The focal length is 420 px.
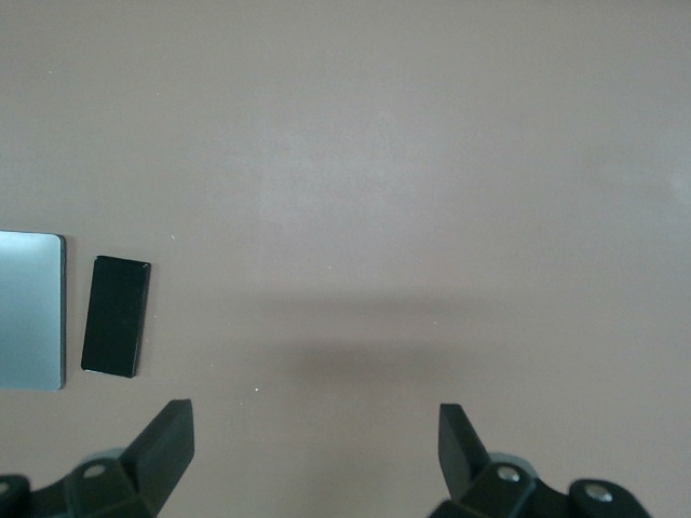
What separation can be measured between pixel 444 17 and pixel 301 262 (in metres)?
0.364

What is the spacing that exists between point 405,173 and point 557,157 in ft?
0.660

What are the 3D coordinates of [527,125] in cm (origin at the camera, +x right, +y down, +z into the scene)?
(23.3, -17.6, 54.1)

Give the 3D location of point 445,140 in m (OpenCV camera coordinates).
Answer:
(0.126, -0.156, 0.542)

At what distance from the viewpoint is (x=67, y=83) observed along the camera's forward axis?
0.534m

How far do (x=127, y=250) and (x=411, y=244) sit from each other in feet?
1.239

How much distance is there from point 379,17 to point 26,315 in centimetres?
60.5

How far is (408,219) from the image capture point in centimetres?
55.1

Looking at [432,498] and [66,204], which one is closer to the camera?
[66,204]

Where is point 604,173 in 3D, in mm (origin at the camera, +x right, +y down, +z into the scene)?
(337, -115, 546)

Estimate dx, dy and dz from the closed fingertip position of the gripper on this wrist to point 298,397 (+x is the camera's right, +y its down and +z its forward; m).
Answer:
(-0.057, 0.128, 0.407)

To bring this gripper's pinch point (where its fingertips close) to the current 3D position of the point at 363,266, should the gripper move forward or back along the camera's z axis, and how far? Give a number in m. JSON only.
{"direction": "forward", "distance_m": 0.392}

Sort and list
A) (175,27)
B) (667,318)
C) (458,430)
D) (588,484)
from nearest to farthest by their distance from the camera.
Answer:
1. (588,484)
2. (458,430)
3. (175,27)
4. (667,318)

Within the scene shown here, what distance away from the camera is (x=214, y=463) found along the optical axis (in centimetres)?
57.8

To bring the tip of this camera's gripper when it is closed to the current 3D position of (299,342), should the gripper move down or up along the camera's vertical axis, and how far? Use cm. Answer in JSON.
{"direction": "down", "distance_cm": 5.1}

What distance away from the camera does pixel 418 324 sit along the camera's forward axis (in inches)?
22.14

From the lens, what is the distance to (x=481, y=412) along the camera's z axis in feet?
1.879

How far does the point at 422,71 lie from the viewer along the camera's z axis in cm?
53.4

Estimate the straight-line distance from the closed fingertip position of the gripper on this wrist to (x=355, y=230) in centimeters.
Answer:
40.1

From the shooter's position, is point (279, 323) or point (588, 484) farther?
point (279, 323)

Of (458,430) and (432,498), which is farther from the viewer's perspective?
(432,498)

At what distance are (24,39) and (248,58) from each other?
0.940ft

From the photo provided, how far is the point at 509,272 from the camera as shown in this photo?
0.557 m

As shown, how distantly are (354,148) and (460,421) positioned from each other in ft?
1.500

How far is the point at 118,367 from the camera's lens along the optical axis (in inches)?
21.82

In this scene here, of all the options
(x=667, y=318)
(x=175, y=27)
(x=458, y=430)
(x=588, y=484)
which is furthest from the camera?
(x=667, y=318)

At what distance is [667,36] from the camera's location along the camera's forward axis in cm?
53.1
